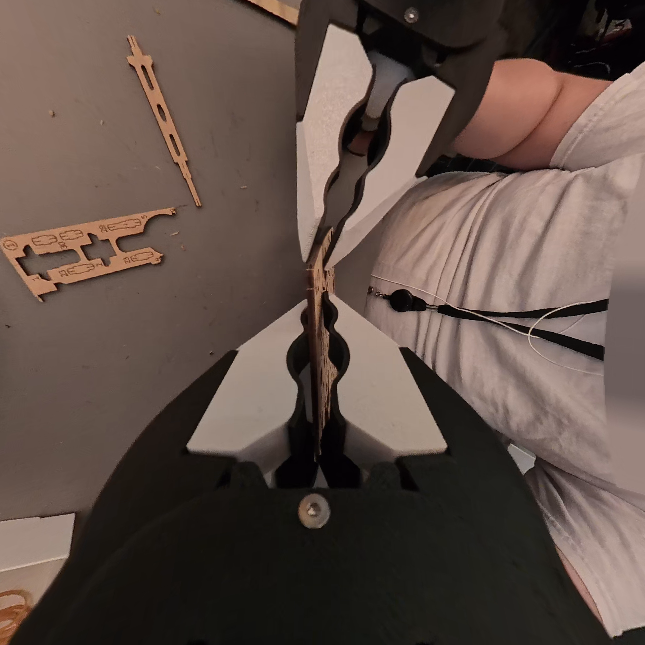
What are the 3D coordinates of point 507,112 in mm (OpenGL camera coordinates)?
(195, 222, -286)

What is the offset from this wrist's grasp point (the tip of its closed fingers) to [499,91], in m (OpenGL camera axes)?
(0.179, 0.218, -0.120)

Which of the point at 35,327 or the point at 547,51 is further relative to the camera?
the point at 547,51

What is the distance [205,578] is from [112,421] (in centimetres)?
20.1

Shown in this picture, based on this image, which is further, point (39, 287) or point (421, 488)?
point (39, 287)

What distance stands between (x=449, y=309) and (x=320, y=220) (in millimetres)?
259

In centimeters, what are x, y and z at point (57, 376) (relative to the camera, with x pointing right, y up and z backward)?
(-16.3, -3.3, -16.6)

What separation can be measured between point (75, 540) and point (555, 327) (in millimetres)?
476

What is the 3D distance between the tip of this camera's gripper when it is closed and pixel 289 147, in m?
0.129

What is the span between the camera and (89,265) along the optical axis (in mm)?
157

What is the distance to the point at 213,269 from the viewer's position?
19.9 centimetres

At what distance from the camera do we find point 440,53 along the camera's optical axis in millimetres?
126

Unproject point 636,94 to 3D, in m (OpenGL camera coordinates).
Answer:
(0.302, 0.220, -0.261)

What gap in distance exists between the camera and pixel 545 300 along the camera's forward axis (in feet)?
0.972

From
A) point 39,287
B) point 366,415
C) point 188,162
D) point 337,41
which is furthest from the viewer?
point 188,162

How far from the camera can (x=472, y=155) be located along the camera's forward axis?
34.1 cm

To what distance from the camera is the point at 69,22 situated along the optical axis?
0.127m

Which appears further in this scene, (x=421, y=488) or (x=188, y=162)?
(x=188, y=162)

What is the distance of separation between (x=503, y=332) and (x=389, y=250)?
0.178 metres

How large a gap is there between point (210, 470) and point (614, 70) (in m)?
2.186

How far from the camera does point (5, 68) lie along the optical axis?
121mm

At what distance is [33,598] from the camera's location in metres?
0.198

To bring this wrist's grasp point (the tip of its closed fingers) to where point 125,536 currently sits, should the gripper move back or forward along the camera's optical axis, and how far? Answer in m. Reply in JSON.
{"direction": "back", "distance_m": 0.102}

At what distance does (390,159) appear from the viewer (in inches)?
5.19

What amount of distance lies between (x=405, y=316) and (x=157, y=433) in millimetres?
359

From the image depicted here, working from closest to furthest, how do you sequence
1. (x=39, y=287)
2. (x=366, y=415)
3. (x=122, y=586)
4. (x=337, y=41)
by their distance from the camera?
(x=122, y=586), (x=366, y=415), (x=337, y=41), (x=39, y=287)

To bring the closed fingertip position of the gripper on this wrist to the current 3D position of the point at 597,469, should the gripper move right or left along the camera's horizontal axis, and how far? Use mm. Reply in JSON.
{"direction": "right", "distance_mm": 275}
